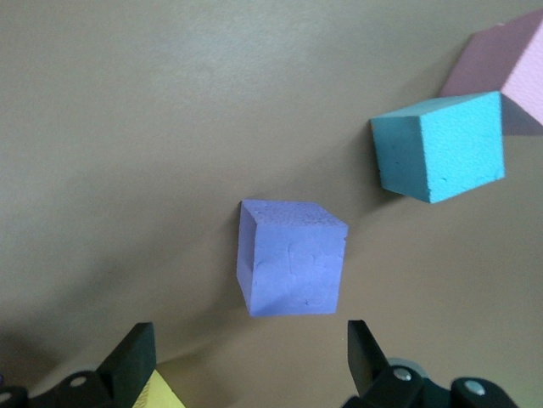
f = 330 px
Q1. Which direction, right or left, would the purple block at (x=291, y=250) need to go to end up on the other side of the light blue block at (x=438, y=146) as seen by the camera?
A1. Right

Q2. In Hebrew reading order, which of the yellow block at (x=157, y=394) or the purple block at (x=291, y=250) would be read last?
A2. The yellow block

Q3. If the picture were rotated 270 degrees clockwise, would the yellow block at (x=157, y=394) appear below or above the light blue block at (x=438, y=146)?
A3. Below

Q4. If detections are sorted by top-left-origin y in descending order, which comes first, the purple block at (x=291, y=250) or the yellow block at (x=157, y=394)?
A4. The yellow block

